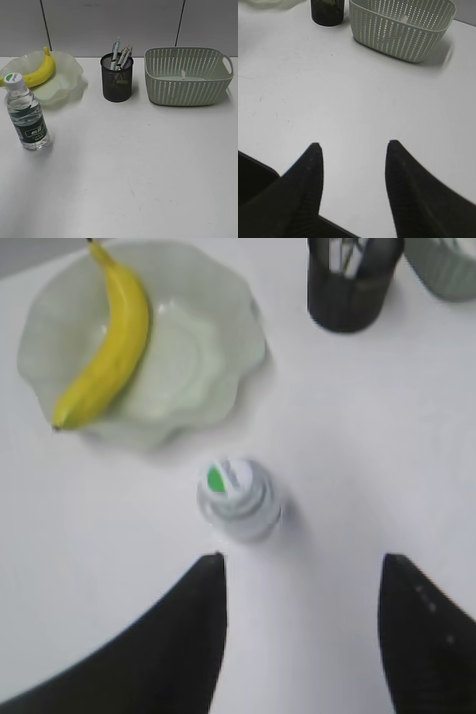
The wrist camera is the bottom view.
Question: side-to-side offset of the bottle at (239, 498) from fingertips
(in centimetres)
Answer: left: 3.4

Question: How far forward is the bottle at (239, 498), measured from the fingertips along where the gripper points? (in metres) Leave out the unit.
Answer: 0.156

